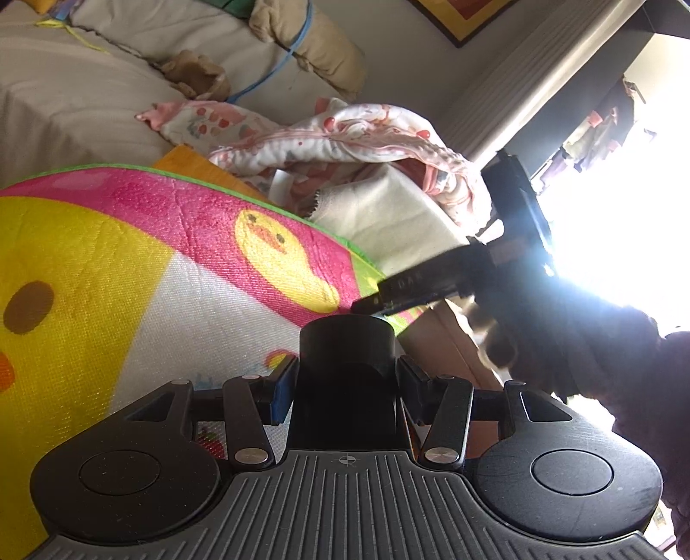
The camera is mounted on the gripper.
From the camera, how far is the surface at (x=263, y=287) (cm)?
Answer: 22.5 cm
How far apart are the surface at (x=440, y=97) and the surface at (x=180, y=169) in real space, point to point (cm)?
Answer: 108.8 cm
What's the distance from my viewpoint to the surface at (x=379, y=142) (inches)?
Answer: 17.8 in
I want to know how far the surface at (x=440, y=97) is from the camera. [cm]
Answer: 102.9 cm
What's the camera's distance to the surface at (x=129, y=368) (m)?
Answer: 0.106 m
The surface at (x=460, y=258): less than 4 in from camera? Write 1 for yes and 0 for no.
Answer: 0
